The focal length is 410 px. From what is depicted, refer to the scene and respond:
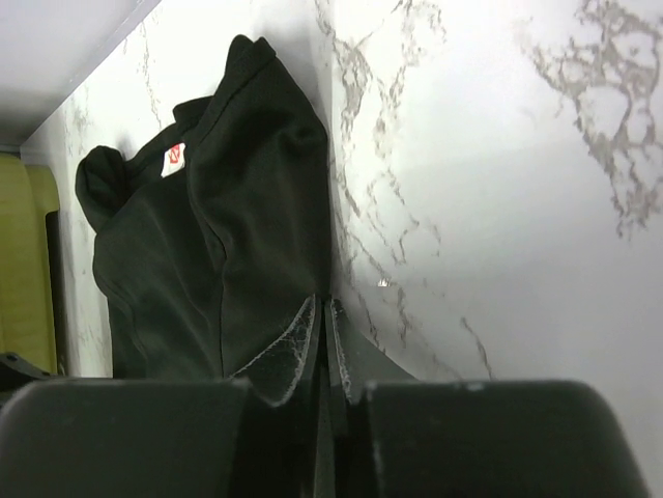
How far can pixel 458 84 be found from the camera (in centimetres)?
11.2

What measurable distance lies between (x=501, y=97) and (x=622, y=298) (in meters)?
0.056

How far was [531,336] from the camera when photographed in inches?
4.10

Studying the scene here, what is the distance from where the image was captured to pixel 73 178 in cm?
39.9

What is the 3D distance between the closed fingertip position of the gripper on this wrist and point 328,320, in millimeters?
30

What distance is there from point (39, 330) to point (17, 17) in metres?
0.328

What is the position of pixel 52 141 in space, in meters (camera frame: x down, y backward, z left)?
(-0.121, -0.447, 0.310)

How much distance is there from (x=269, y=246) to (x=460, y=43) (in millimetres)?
99

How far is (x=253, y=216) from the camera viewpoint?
0.559 ft

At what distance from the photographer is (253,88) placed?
156 millimetres

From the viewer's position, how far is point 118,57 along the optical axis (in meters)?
0.288

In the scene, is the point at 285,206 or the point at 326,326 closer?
the point at 326,326

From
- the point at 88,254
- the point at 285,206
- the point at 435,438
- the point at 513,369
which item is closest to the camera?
the point at 435,438

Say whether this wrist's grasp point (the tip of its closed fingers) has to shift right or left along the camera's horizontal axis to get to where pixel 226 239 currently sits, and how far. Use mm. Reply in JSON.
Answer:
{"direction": "left", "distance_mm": 44}

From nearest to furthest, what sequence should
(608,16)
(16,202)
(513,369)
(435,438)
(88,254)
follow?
1. (435,438)
2. (608,16)
3. (513,369)
4. (88,254)
5. (16,202)

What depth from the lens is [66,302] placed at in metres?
0.461

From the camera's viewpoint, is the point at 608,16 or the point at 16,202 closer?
the point at 608,16

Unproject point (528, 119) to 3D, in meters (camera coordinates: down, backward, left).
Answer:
(-0.032, -0.100, -0.050)

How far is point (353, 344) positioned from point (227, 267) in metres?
0.100

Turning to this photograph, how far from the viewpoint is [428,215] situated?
123 mm

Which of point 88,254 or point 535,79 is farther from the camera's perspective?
point 88,254

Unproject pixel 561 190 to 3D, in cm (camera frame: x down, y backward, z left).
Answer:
(-1.4, -9.6, -5.6)

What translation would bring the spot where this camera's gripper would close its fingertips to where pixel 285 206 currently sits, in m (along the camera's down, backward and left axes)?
(-0.037, -0.008, 0.015)

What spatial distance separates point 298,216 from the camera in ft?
0.497

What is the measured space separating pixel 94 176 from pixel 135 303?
0.289ft

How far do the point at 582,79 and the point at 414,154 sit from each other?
0.046 m

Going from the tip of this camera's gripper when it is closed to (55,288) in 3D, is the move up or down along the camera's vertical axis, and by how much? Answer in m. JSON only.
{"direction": "down", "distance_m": 0.028}
